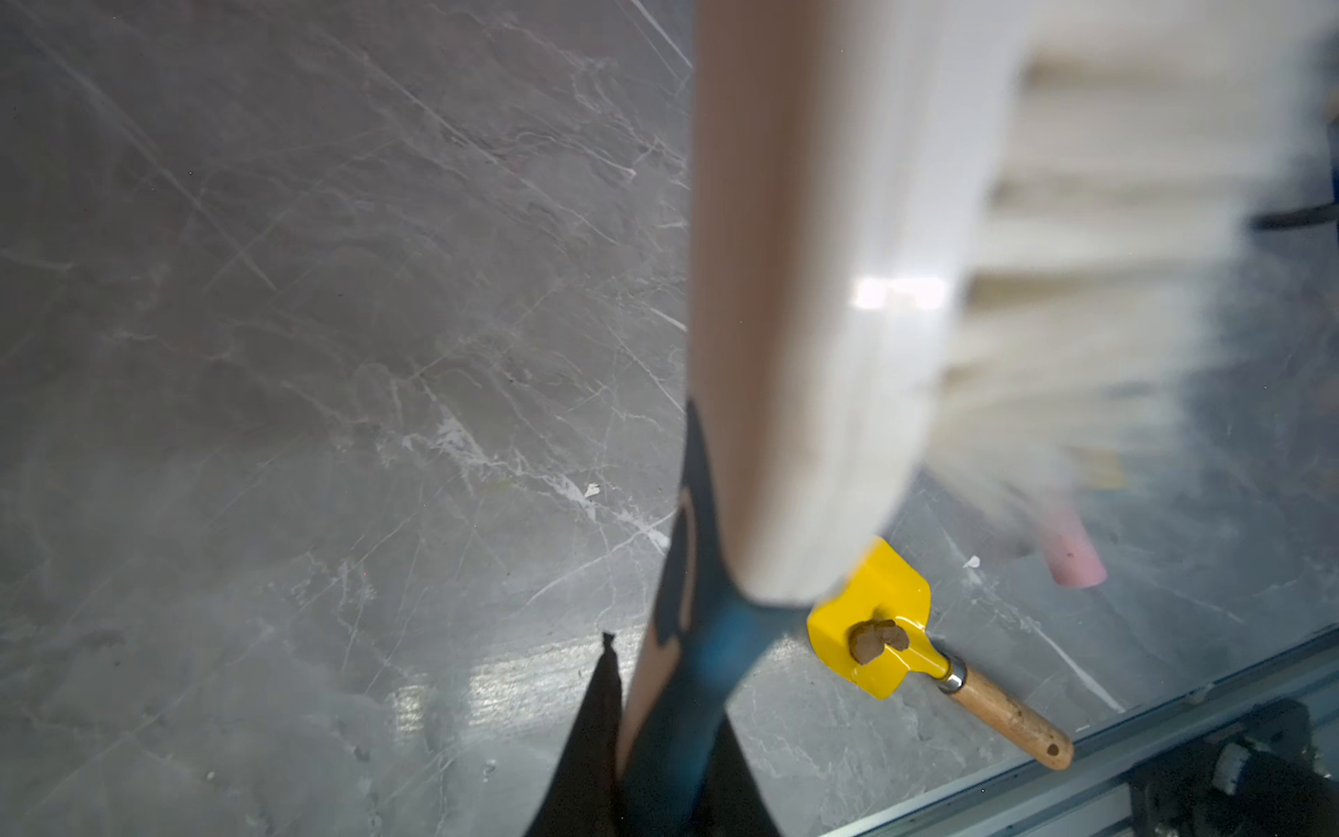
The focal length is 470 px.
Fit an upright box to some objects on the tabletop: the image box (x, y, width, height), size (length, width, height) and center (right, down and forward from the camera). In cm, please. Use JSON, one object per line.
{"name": "yellow shovel", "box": [808, 539, 265, 230], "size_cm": [17.6, 6.6, 3.1], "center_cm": [15.5, 13.7, 27.6]}

